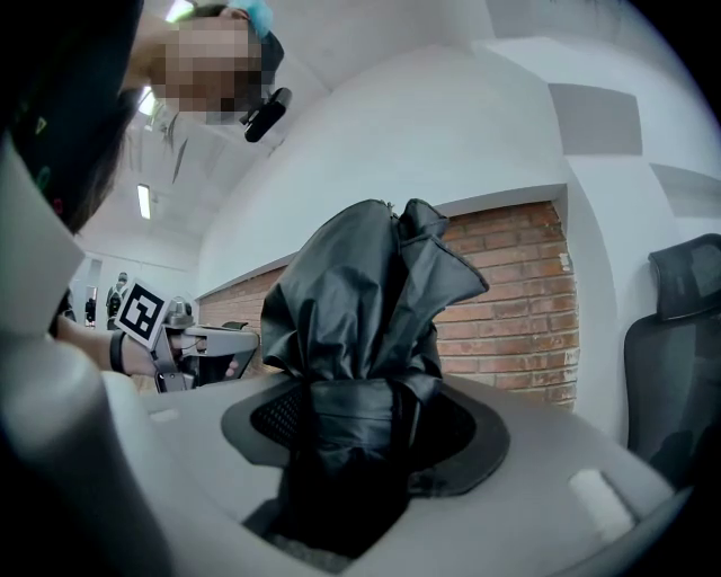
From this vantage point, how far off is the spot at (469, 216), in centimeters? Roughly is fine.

54 centimeters

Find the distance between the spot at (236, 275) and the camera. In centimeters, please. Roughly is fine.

126 centimeters

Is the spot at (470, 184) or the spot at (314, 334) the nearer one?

The spot at (314, 334)

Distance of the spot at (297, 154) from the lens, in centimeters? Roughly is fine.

101 centimeters

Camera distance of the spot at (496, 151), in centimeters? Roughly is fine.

37 centimeters

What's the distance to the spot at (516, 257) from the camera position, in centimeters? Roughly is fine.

44 centimeters

